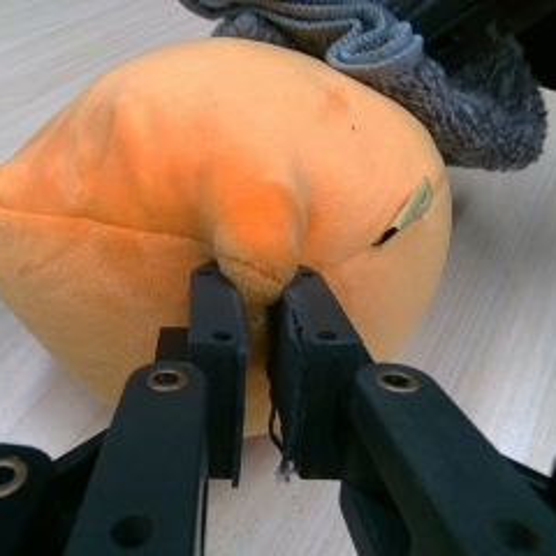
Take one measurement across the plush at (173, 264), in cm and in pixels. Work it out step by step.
True span: about 11.2 cm
Edge pixels: (46, 349), (404, 112)
Apparent span = sqrt((404 - 46)^2 + (349 - 112)^2) = 429 px
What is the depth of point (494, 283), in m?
0.222
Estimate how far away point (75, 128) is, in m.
0.117
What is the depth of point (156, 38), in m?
0.375
